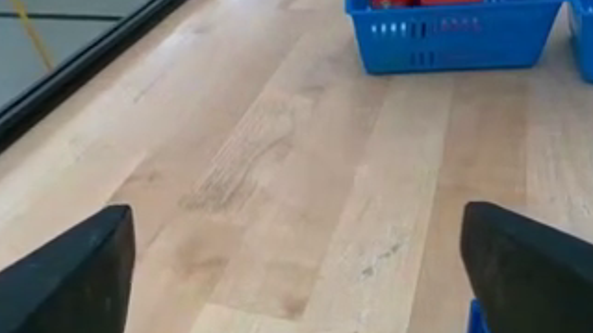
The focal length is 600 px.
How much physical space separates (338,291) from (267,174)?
4.09 inches

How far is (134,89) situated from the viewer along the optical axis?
480 mm

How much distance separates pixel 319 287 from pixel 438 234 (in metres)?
0.070

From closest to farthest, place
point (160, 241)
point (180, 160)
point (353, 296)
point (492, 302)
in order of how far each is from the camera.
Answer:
1. point (492, 302)
2. point (353, 296)
3. point (160, 241)
4. point (180, 160)

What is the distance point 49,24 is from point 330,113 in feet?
9.540

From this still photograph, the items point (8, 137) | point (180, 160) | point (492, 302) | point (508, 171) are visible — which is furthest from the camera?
point (8, 137)

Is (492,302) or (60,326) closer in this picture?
(60,326)

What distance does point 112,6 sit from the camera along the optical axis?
310.3 centimetres

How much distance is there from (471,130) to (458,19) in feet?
0.278

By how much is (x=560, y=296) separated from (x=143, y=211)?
0.296 meters

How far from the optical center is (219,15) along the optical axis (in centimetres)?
59.6

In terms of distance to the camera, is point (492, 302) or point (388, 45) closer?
point (492, 302)

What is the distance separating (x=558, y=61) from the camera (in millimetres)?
456

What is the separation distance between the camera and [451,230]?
1.053ft

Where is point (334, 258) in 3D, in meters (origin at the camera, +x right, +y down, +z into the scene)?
(0.018, 0.046, 0.310)

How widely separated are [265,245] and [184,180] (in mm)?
81

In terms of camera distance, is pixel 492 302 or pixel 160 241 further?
pixel 160 241

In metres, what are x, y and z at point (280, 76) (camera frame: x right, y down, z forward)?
(-0.013, -0.072, 0.476)

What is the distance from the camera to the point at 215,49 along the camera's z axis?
0.532 m

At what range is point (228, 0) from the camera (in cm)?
63.0

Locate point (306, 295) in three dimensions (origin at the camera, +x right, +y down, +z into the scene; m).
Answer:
(0.004, 0.061, 0.292)

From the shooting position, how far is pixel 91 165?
1.293 feet

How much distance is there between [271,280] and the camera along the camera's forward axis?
30.1 cm
